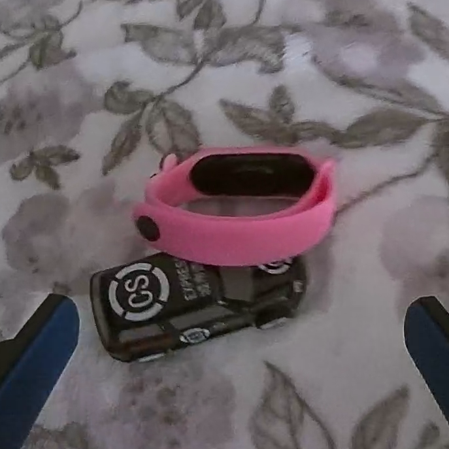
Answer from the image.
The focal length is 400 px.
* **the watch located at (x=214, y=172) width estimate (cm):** 5.9
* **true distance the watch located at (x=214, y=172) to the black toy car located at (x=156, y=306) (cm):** 5.1
